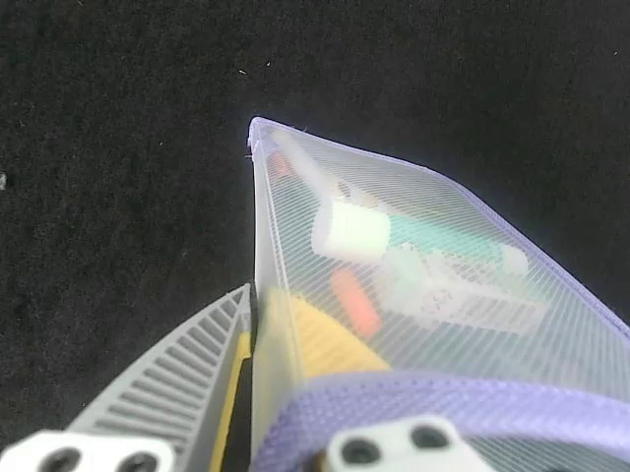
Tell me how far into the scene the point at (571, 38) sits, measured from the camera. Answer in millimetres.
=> I'd say 279 millimetres.
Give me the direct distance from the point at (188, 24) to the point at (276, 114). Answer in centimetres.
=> About 6.6 centimetres apart.
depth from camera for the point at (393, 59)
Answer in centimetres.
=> I'd say 26.3 centimetres.
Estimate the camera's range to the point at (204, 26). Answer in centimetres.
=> 24.3 centimetres, roughly.
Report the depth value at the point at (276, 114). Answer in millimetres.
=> Close to 257 millimetres.
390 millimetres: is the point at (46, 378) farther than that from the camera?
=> no
